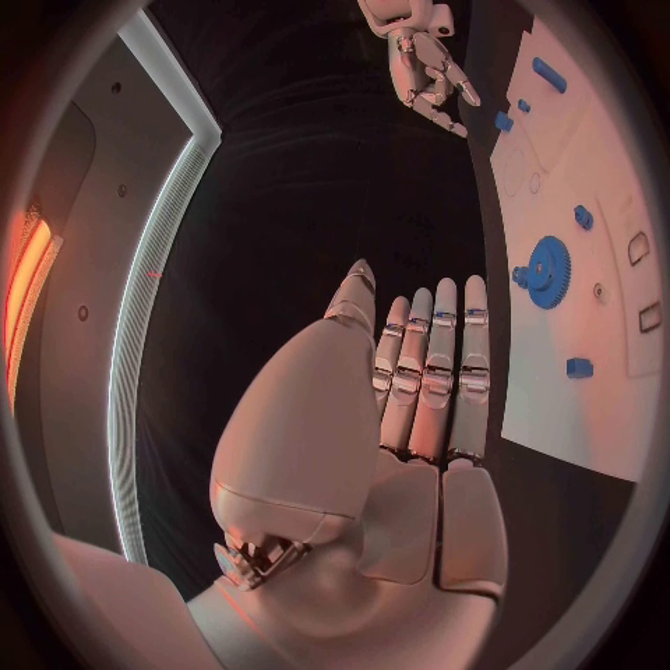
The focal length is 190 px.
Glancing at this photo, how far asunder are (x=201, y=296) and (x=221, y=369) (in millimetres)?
325

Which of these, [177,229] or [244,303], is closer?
[244,303]

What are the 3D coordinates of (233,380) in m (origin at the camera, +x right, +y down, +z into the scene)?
(-0.397, 0.137, 0.654)

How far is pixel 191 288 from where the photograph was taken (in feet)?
2.592

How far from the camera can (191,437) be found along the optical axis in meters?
0.649

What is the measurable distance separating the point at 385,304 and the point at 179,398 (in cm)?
95.9

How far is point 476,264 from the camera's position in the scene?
51.8 cm

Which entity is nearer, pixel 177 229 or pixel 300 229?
pixel 300 229

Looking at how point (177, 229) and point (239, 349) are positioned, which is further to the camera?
point (177, 229)

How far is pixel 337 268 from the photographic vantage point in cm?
64.0

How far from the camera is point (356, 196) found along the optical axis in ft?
2.217

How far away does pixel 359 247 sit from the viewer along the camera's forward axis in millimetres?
635

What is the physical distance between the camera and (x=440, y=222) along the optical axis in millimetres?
581

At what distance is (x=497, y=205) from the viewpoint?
0.237 meters

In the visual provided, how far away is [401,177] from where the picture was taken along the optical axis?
0.647 m

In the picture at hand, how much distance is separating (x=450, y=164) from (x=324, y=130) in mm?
649

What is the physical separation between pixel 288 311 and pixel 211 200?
2.864ft

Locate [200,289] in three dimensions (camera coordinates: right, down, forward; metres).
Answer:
(-0.670, -0.177, 0.773)

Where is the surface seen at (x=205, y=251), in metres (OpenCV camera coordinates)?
(-0.687, -0.345, 0.813)

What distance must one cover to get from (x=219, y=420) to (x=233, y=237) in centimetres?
65.4

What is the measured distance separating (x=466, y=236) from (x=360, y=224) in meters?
0.385
